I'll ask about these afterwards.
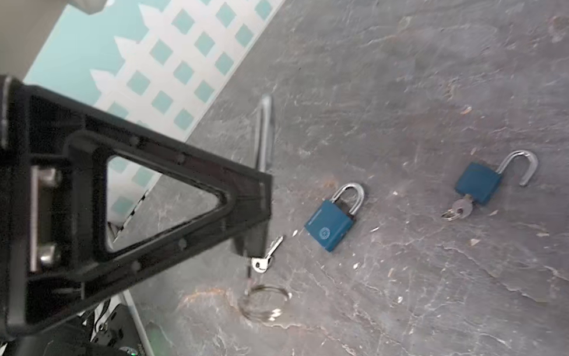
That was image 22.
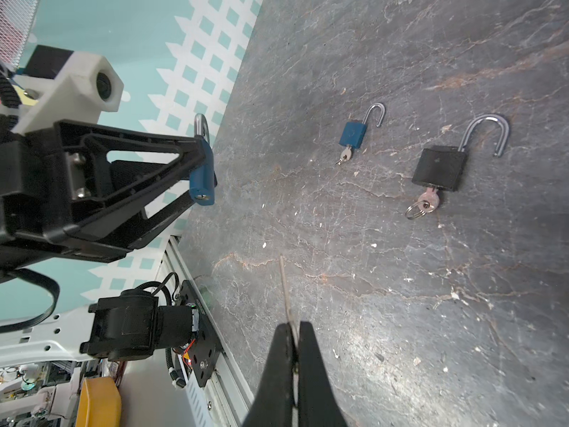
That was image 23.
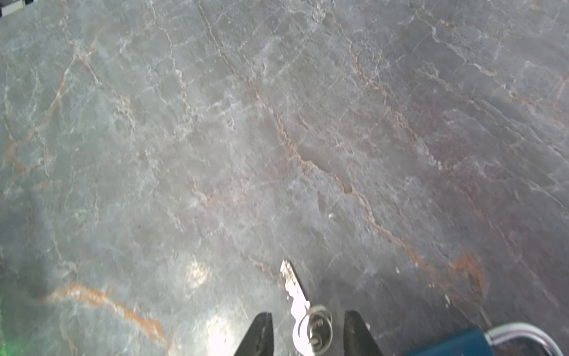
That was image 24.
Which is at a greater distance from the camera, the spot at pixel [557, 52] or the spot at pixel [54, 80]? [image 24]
The spot at pixel [54, 80]

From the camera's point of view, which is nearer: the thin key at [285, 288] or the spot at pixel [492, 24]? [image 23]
The spot at pixel [492, 24]

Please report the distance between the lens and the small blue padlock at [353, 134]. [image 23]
Around 259 mm

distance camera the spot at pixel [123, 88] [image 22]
Around 625 mm

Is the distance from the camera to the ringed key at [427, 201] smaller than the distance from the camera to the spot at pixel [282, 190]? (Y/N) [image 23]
Y

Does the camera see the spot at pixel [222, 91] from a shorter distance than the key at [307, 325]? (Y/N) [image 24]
N

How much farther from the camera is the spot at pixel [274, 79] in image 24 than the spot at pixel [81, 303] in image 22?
63 mm

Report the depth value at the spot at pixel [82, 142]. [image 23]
Around 143 mm

